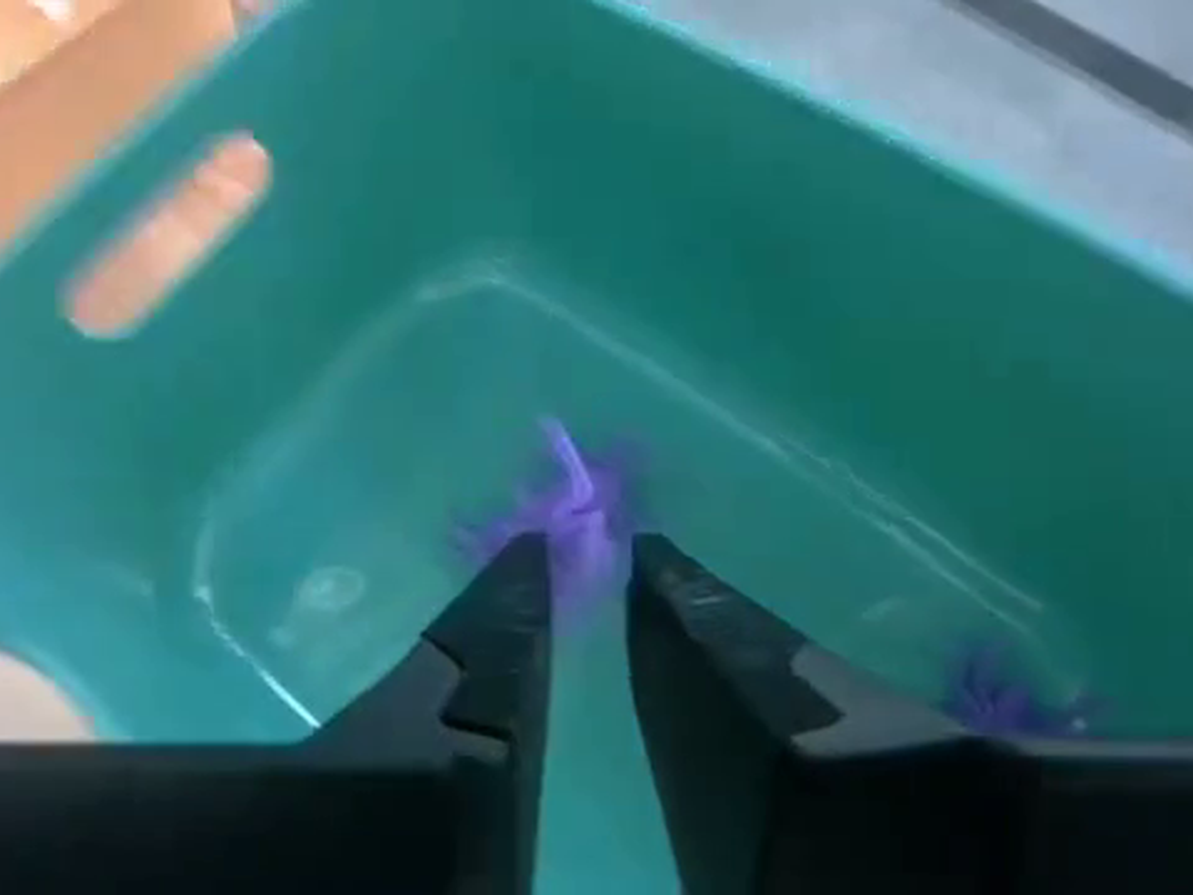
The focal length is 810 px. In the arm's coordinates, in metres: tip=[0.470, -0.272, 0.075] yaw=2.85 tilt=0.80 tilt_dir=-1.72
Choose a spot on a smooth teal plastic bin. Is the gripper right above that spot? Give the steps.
Smooth teal plastic bin: pixel (905, 371)
Where the gripper would land: (621, 661)
Gap right in the picture ≈ 0.055 m
Gap up in the picture ≈ 0.045 m
Picture right, in the arm's axes = (cos(yaw), sin(yaw)) = (cos(2.85), sin(2.85)) = (-0.958, 0.287)
Picture up, in the arm's axes = (-sin(yaw), cos(yaw)) = (-0.287, -0.958)
Move = gap right × picture right + gap up × picture up = 0.055 × (-0.958, 0.287) + 0.045 × (-0.287, -0.958) = (-0.066, -0.027) m
New position = tip + move = (0.470, -0.272) + (-0.066, -0.027) = (0.404, -0.299) m
Distance to move = √((-0.066)² + (-0.027)²) = 0.071 m
Lined up (within 0.02 m)? 0.071 ≥ 0.02, so no
